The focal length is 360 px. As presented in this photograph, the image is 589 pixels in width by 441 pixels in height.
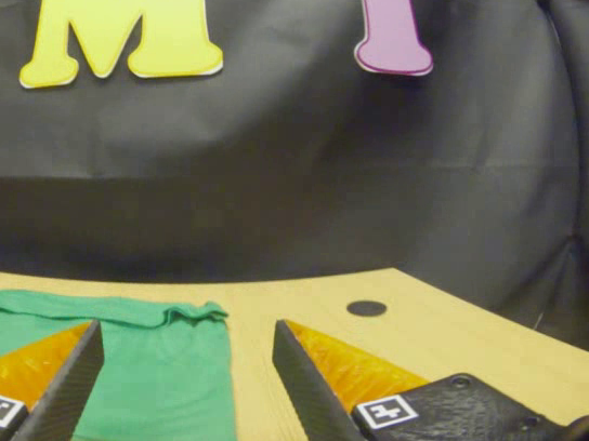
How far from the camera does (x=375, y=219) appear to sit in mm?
587

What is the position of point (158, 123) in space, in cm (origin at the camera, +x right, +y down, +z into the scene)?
(-19.6, -16.2, 46.2)

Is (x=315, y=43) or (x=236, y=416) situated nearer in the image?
(x=236, y=416)

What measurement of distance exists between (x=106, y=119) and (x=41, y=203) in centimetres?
19.0

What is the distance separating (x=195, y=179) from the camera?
1.624ft

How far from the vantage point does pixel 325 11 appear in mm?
473

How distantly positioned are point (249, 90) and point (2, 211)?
1.536ft

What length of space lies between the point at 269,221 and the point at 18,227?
0.419m

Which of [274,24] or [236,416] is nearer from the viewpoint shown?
[236,416]

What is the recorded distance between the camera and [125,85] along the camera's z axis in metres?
0.444

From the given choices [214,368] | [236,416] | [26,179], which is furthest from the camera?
[26,179]

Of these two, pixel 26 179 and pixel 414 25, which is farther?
pixel 414 25

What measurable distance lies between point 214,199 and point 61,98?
31.1cm

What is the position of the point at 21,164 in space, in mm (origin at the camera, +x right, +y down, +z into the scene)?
(-423, -90, 413)

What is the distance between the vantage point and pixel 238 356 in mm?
332

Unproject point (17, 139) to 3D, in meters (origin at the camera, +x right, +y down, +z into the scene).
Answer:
(-0.431, -0.137, 0.405)

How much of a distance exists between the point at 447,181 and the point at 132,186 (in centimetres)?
53.2

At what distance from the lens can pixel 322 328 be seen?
40.5 centimetres

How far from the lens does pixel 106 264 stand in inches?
19.72

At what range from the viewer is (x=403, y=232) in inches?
23.73

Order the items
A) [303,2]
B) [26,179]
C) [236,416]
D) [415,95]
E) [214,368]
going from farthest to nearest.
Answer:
[415,95]
[303,2]
[26,179]
[214,368]
[236,416]

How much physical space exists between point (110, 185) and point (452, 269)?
24.46 inches

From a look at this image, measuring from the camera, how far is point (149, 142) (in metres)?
0.463
